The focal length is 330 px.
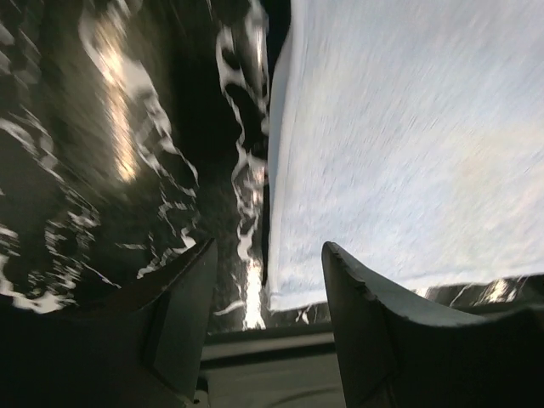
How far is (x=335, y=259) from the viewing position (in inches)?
4.81

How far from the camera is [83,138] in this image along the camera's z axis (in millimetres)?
156

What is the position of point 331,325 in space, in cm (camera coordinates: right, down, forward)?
(4.6, 9.4, 26.2)

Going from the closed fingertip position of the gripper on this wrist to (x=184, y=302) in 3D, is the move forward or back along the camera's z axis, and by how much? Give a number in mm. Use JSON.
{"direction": "back", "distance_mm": 51}

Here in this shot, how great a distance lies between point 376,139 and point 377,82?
31 mm

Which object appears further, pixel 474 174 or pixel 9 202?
pixel 474 174

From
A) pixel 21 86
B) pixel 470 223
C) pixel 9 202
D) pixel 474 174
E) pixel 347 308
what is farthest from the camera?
pixel 470 223

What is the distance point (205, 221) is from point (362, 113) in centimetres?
10.5

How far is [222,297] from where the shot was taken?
22.4 centimetres

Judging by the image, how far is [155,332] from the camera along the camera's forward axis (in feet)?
0.25

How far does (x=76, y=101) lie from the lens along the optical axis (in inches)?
5.80

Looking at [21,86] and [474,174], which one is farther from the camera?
[474,174]

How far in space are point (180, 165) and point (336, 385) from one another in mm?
252

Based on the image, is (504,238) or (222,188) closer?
(222,188)

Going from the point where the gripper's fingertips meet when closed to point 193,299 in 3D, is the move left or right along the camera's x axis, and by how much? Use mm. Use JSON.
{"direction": "left", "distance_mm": 24}

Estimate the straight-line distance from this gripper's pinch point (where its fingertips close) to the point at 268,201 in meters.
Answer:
0.05

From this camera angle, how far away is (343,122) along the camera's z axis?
175 mm

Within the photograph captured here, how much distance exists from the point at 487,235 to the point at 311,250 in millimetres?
136

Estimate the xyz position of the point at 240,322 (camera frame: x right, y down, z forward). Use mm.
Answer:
(-23, 84, 240)

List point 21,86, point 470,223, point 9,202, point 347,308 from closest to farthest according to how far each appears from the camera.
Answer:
point 347,308, point 21,86, point 9,202, point 470,223

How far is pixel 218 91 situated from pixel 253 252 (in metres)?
0.10

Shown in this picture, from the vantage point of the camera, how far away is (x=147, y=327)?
0.07 m

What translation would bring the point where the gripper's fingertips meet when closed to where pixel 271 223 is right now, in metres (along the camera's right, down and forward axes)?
(0.001, -0.010, 0.043)

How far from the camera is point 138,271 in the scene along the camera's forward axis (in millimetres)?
199

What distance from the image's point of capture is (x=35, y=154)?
0.508 feet

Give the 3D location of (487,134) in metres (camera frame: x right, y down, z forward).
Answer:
(0.130, -0.044, 0.200)
